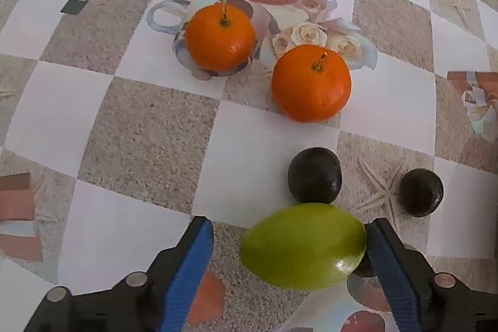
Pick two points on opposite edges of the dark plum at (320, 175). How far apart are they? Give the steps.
True size ≈ 2.6 cm
Opposite edges: (287, 175), (342, 175)
Size in the image = 342 - 287 = 55 px
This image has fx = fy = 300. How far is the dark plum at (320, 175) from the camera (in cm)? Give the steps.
Distance = focal length × true size / size in the image = 300 × 2.6 / 55 = 14.2 cm
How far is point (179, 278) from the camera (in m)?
0.078
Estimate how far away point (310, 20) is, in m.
0.180
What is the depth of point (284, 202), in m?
0.146
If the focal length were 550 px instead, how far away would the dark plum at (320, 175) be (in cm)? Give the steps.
Distance = focal length × true size / size in the image = 550 × 2.6 / 55 = 26.0 cm
